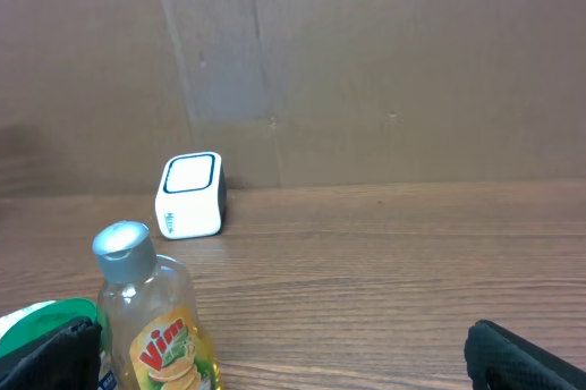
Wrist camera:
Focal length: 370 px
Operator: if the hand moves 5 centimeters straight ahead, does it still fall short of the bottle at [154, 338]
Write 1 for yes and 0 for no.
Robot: 1
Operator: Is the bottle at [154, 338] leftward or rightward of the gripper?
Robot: left
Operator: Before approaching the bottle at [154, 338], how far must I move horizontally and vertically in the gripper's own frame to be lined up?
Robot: 8.3 centimeters to the left / 9.5 centimeters down
